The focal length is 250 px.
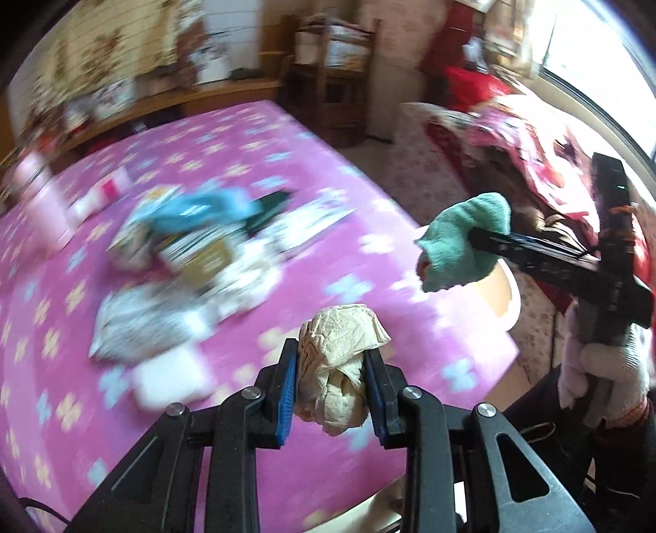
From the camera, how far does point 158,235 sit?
0.778 feet

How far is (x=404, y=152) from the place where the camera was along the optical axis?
89.4 cm

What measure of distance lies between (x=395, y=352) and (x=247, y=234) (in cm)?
20.1

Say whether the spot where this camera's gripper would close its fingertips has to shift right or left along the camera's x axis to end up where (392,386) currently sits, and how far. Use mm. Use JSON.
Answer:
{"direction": "right", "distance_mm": 23}

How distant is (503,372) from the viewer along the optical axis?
0.226 meters

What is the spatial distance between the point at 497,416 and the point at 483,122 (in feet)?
2.665

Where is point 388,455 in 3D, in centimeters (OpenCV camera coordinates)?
(5.1, 14.4, 16.9)

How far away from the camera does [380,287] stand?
0.881 feet

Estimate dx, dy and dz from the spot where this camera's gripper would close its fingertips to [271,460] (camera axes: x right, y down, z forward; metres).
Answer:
(-0.043, 0.104, 0.026)

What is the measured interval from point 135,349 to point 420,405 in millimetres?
225

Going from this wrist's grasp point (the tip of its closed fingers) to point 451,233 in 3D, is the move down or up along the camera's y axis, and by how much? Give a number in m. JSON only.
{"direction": "up", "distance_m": 0.076}

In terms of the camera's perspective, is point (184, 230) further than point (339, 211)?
No

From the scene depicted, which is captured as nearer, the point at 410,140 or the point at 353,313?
the point at 353,313

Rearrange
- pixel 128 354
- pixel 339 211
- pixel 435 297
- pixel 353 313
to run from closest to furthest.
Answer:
1. pixel 353 313
2. pixel 128 354
3. pixel 435 297
4. pixel 339 211

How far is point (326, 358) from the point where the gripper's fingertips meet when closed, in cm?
3.4

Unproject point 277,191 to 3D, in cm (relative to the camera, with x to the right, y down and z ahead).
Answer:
(-6.6, -11.9, 31.4)

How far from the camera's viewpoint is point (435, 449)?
1.92 inches

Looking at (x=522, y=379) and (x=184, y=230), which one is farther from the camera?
(x=522, y=379)

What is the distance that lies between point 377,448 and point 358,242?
0.745 feet

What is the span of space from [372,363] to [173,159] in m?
0.505

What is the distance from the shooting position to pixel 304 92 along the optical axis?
117.7 centimetres

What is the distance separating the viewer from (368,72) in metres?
1.115

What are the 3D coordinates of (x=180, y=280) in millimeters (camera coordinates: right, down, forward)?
(-140, -1, 211)

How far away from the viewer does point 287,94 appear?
1.341 m

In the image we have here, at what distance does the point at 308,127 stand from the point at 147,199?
133.1 centimetres

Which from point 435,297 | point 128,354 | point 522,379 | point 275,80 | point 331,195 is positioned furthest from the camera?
point 275,80

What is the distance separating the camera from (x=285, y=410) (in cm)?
7.4
